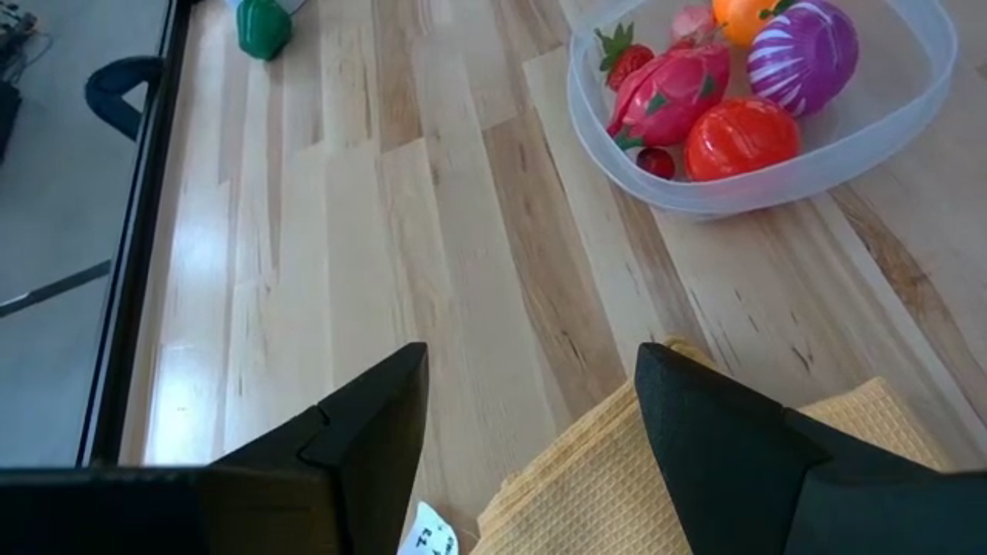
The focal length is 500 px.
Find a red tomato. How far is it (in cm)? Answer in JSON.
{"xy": [742, 139], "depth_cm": 25.5}
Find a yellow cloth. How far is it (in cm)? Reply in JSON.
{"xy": [583, 503], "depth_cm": 21.4}
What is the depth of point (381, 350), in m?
0.33
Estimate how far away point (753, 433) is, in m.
0.07
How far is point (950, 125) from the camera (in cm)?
26.3
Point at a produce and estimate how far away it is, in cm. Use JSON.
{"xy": [804, 56], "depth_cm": 24.8}
